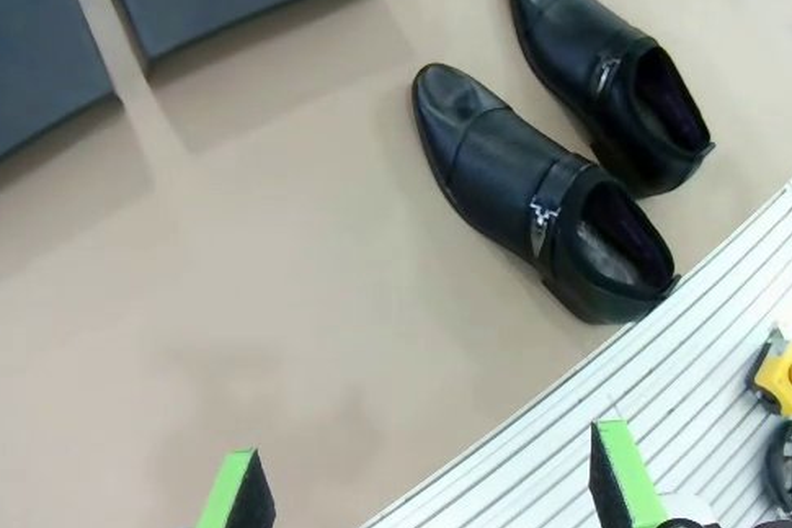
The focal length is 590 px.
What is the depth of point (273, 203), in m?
0.450
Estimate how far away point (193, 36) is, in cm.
38.5
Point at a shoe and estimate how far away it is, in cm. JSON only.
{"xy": [525, 192], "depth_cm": 43.9}
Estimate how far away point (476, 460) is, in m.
0.611
